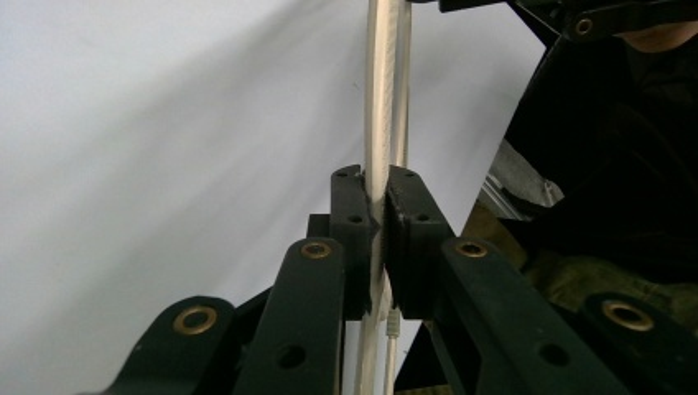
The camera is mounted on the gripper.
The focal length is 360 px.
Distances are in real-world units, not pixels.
Going straight from the spot at pixel (335, 214) to the spot at pixel (252, 127) covers 12.2 centimeters.
Along the camera's viewing axis, the spot at pixel (279, 130) is 20.0 centimeters out.
The direct distance between the spot at pixel (279, 130) and the spot at pixel (641, 316) works out to 17.5 centimeters.
